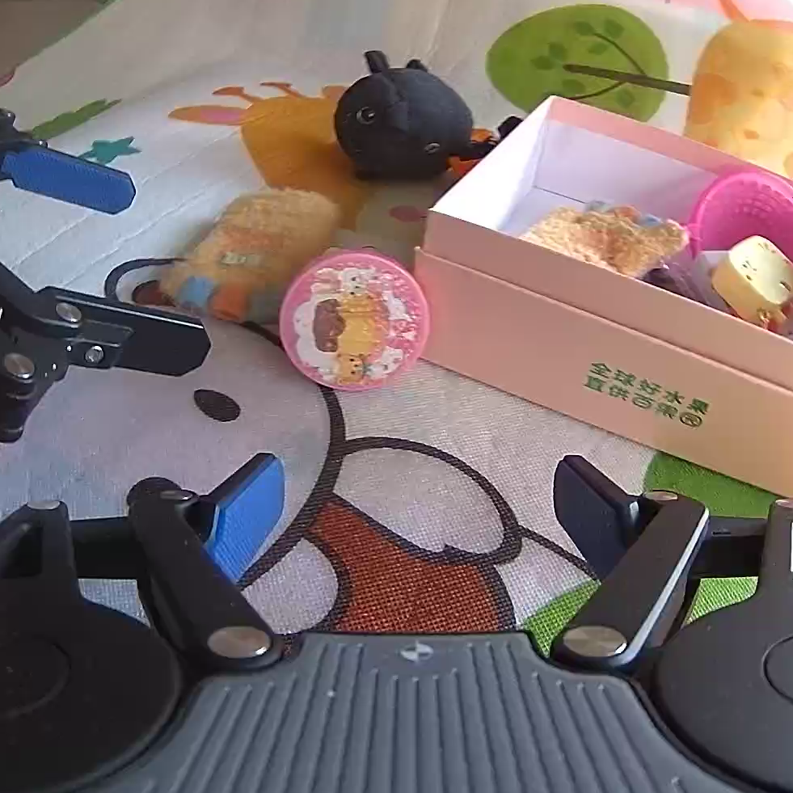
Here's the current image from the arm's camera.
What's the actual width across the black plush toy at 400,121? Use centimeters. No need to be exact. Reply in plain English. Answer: To grasp the black plush toy at 400,121, the gripper must open about 8 cm.
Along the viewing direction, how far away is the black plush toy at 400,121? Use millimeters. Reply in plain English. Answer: In this image, the depth of the black plush toy at 400,121 is roughly 341 mm.
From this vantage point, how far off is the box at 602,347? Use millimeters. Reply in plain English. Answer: The distance from the camera to the box at 602,347 is 211 mm.
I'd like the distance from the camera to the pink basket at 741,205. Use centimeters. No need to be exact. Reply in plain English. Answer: The pink basket at 741,205 has a depth from the camera of 32 cm.
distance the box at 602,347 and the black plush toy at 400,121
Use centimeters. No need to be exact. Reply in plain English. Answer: Straight-line distance, the box at 602,347 to the black plush toy at 400,121: 20 cm.
